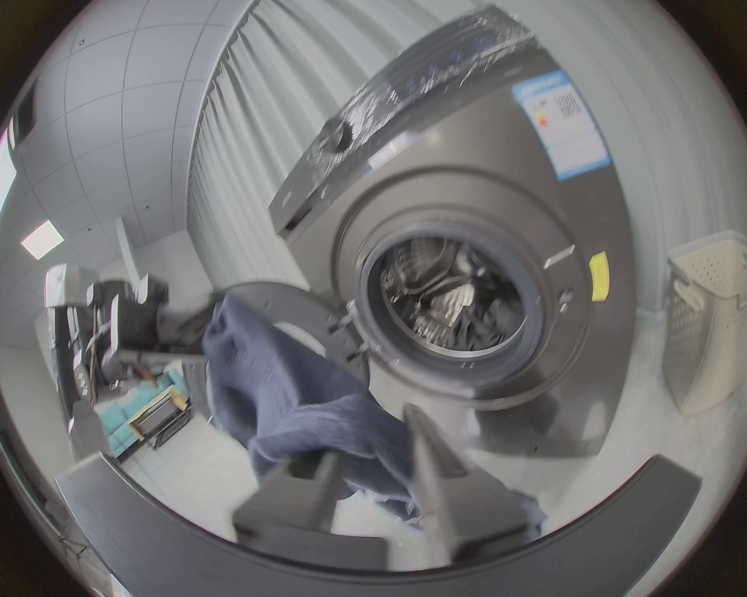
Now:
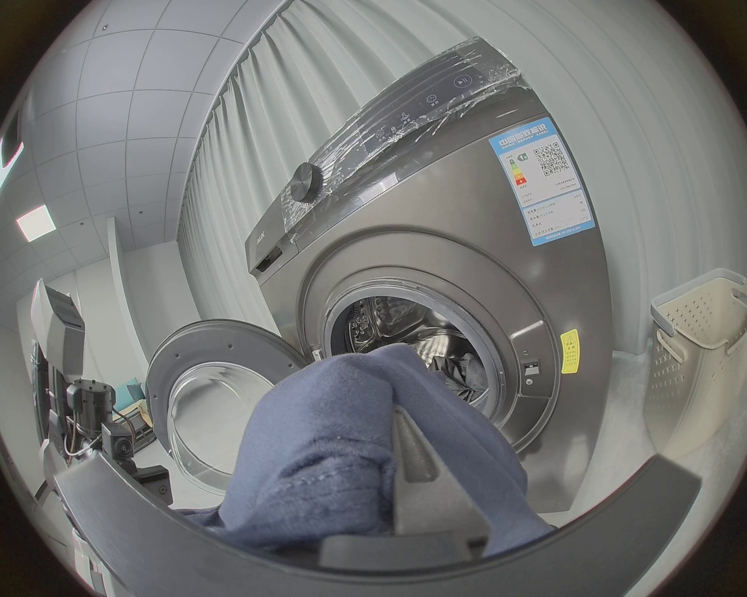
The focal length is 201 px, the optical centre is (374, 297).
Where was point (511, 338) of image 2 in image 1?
[545, 267]
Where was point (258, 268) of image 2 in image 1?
[287, 228]
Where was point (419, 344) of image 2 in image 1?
[445, 297]
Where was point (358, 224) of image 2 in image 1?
[393, 168]
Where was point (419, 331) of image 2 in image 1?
[444, 284]
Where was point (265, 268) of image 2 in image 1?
[294, 226]
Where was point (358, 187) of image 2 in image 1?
[390, 134]
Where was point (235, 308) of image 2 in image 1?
hidden
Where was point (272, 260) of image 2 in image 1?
[300, 218]
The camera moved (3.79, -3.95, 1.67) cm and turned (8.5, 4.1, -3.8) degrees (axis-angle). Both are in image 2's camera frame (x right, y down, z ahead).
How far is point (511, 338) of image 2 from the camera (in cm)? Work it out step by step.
In image 1: (545, 267)
Lens distortion: too large to triangulate
Estimated depth ~ 20.0 cm
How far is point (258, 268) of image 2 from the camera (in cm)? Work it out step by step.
In image 1: (287, 228)
Lens distortion: too large to triangulate
Estimated depth ~ 42.1 cm
